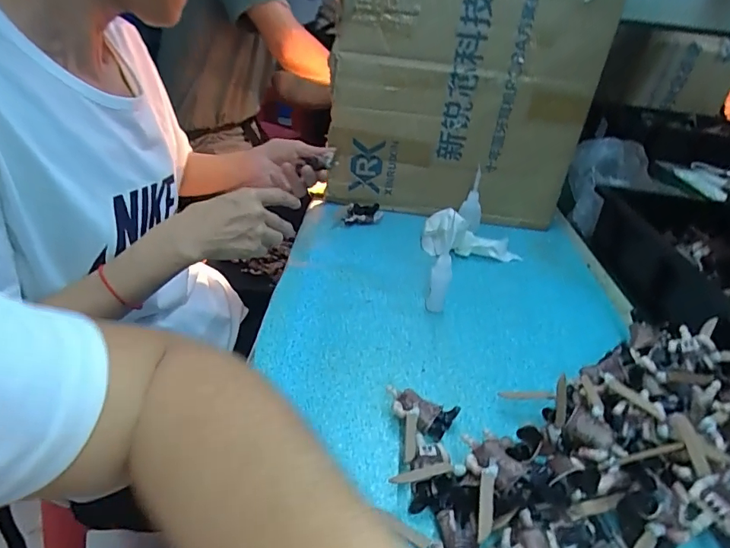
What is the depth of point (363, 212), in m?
0.704
